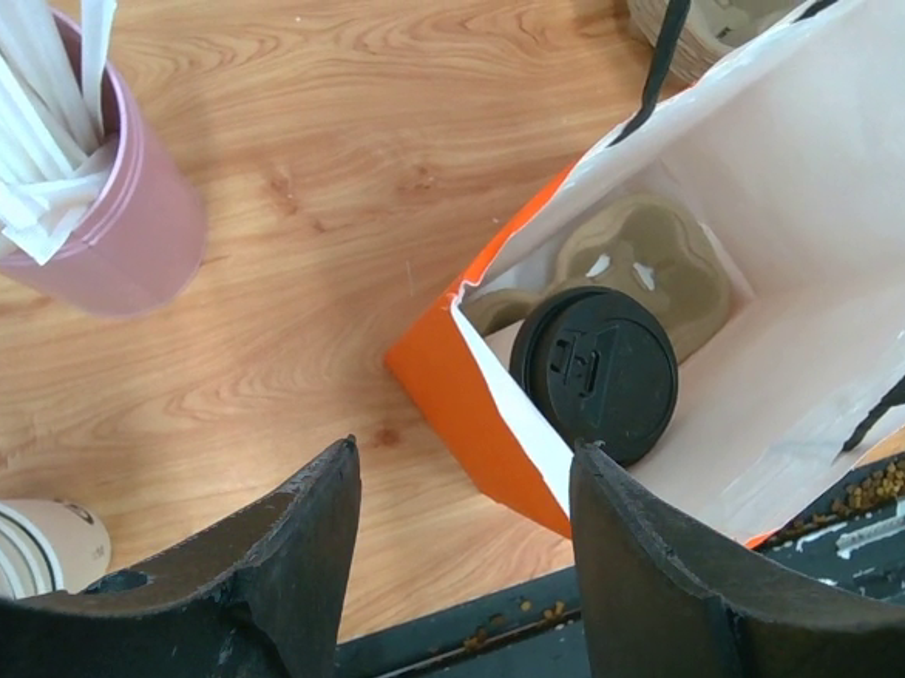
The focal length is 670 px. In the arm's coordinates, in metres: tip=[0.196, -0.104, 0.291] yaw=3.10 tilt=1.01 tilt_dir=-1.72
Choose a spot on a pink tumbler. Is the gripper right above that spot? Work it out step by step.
Pink tumbler: at (124, 266)
Where the gripper would land: (386, 452)
Error right in the picture ~ -0.134 m
Error up in the picture ~ 0.086 m
Picture right, in the arm's axes = (cos(yaw), sin(yaw)) = (cos(3.10), sin(3.10)) = (-0.999, 0.042)
Picture up, in the arm's axes = (-sin(yaw), cos(yaw)) = (-0.042, -0.999)
Move = error right * picture right + error up * picture up = -0.134 * (-0.999, 0.042) + 0.086 * (-0.042, -0.999) = (0.130, -0.092) m
Goal = tip + move = (0.196, -0.104) + (0.130, -0.092) = (0.326, -0.196) m
Distance to move = sqrt(0.130**2 + (-0.092)**2) = 0.159 m
Lined up (within 0.02 m)? 0.159 >= 0.02, so no
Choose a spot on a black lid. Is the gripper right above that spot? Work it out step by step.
Black lid: at (592, 362)
Where the gripper would land: (386, 452)
Error right in the picture ~ 0.089 m
Error up in the picture ~ 0.044 m
Picture right, in the arm's axes = (cos(yaw), sin(yaw)) = (cos(3.10), sin(3.10)) = (-0.999, 0.042)
Picture up, in the arm's axes = (-sin(yaw), cos(yaw)) = (-0.042, -0.999)
Move = error right * picture right + error up * picture up = 0.089 * (-0.999, 0.042) + 0.044 * (-0.042, -0.999) = (-0.091, -0.040) m
Goal = tip + move = (0.196, -0.104) + (-0.091, -0.040) = (0.105, -0.144) m
Distance to move = sqrt((-0.091)**2 + (-0.040)**2) = 0.099 m
Lined up (within 0.02 m)? 0.099 >= 0.02, so no
